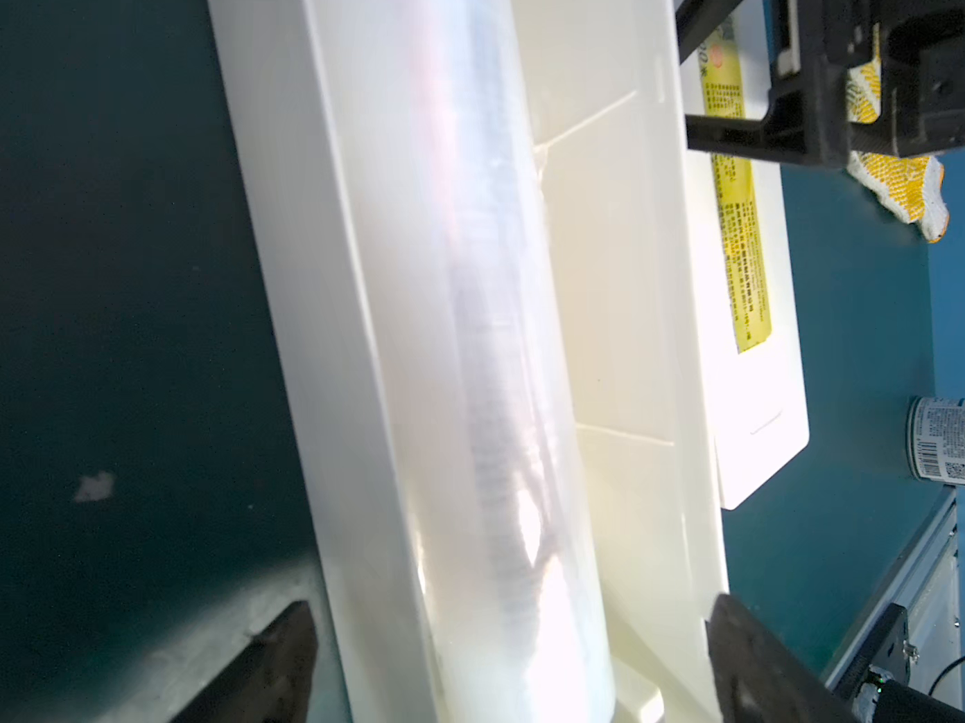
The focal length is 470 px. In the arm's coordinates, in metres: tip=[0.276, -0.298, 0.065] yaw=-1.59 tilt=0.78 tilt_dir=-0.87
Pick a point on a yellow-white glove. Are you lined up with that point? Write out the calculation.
Yellow-white glove: at (899, 187)
Where the gripper would land, going straight down: (499, 583)
Gap right in the image ≈ 0.404 m
Gap up in the image ≈ 0.159 m
Image right, in the arm's axes = (cos(yaw), sin(yaw)) = (cos(-1.59), sin(-1.59)) = (-0.019, -1.000)
Image up, in the arm's axes = (-sin(yaw), cos(yaw)) = (1.000, -0.019)
Move = gap right * image right + gap up * image up = 0.404 * (-0.019, -1.000) + 0.159 * (1.000, -0.019) = (0.151, -0.407) m
New position = tip + move = (0.276, -0.298) + (0.151, -0.407) = (0.427, -0.705) m
Distance to move = sqrt(0.151^2 + (-0.407)^2) = 0.434 m
Lined up (within 0.02 m)? 0.434 >= 0.02, so no
